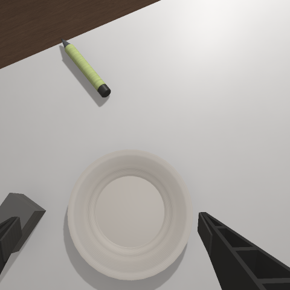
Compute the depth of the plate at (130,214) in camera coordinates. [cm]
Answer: 34.7 centimeters
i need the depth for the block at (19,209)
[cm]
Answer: 32.5 centimeters
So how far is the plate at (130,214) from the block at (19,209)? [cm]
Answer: 15.3 centimeters
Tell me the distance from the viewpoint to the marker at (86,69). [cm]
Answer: 39.3 centimeters
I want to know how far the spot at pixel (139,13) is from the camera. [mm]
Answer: 436 millimeters
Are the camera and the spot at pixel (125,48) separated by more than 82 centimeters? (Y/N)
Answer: N
